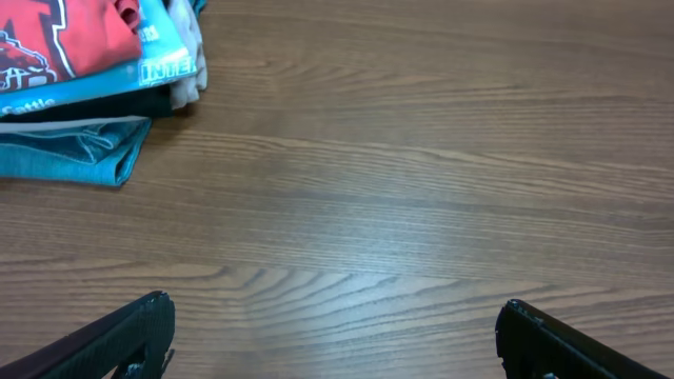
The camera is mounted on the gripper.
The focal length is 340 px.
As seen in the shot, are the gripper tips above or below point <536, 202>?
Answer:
below
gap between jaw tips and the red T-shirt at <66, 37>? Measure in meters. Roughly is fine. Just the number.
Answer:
0.30
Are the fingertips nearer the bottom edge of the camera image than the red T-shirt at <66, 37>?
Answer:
yes
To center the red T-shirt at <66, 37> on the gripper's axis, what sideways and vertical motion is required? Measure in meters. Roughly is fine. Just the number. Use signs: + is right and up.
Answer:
-0.20, 0.06
